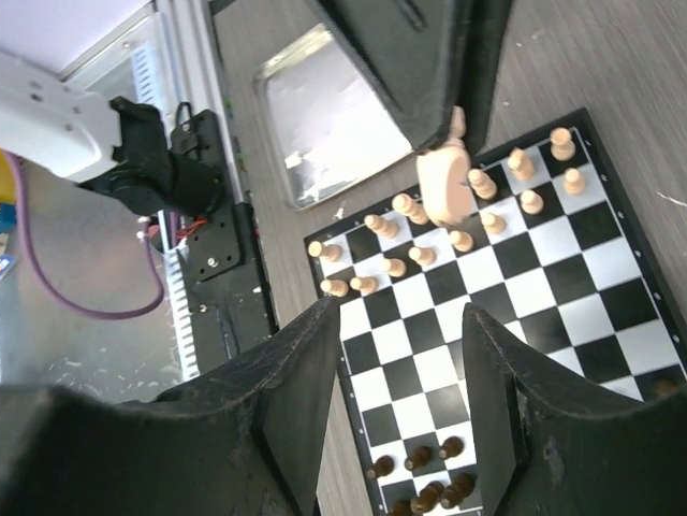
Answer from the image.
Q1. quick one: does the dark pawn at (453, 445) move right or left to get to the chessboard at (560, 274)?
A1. Right.

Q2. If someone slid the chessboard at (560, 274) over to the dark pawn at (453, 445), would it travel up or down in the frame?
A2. Down.

